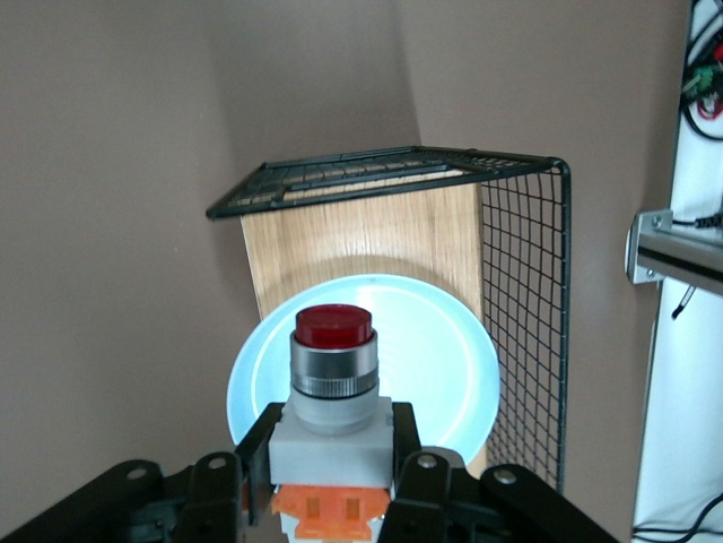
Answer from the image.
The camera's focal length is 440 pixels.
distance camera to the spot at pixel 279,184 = 257 mm
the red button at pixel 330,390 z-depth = 132 mm
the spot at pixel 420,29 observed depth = 395 mm
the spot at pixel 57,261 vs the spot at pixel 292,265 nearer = The spot at pixel 292,265
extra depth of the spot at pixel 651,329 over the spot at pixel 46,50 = 163 mm
